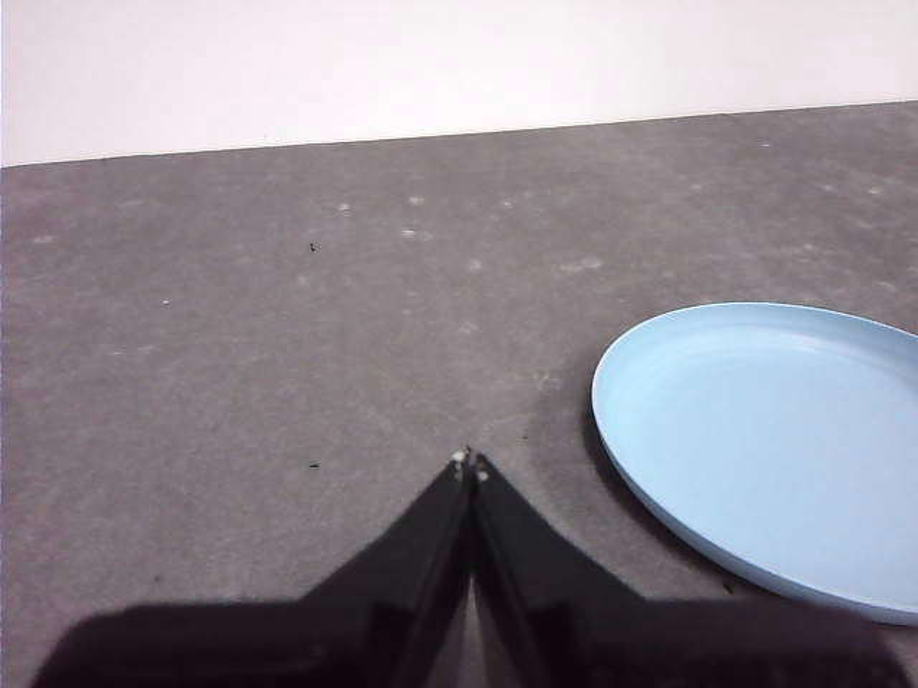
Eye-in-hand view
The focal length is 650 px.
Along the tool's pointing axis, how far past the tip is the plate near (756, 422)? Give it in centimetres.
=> Roughly 17.5 cm ahead of the tips.
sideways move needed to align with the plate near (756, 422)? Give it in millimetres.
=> 142 mm to the right, approximately.
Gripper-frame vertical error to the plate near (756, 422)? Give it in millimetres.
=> Go 77 mm down.
